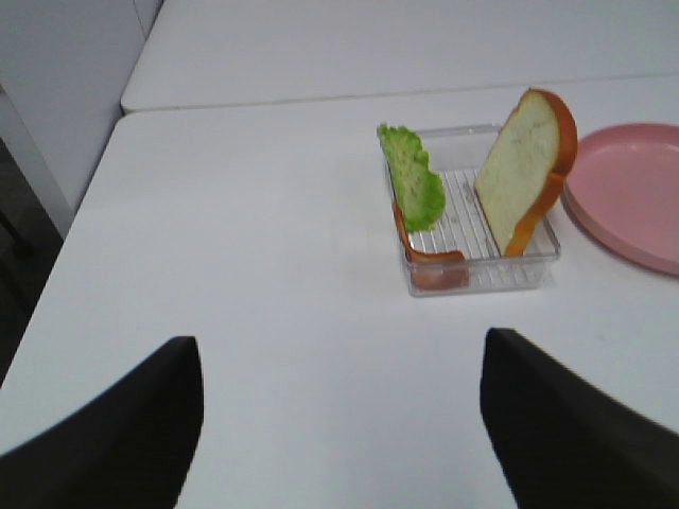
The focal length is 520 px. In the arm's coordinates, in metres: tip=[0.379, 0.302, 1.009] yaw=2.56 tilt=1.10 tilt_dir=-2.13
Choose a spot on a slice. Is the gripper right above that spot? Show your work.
Slice: pixel (526, 167)
Spot straight below the gripper: below the picture
Offset right in the picture ≈ 0.168 m
Offset up in the picture ≈ 0.301 m
Picture right, in the arm's axes = (cos(yaw), sin(yaw)) = (cos(2.56), sin(2.56)) = (-0.836, 0.549)
Picture up, in the arm's axes = (-sin(yaw), cos(yaw)) = (-0.549, -0.836)
Move = offset right · picture right + offset up · picture up = 0.168 · (-0.836, 0.549) + 0.301 · (-0.549, -0.836) = (-0.306, -0.159) m
Target = tip + move = (0.379, 0.302) + (-0.306, -0.159) = (0.073, 0.143) m
Distance to move = √((-0.306)² + (-0.159)²) = 0.345 m
Lined up (within 0.02 m)? 0.345 ≥ 0.02, so no
